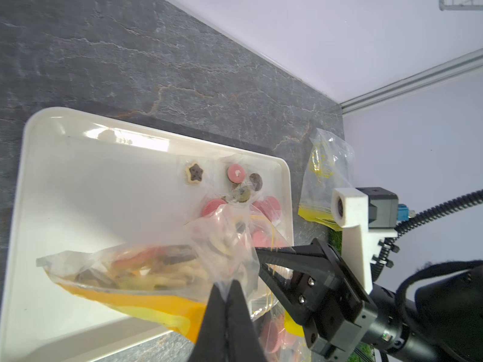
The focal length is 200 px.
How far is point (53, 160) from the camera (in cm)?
20.0
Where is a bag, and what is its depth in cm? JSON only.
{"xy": [328, 169], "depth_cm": 46.4}
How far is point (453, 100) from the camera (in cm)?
51.5
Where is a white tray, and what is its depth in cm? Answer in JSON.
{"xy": [77, 199], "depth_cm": 21.0}
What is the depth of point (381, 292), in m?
0.188
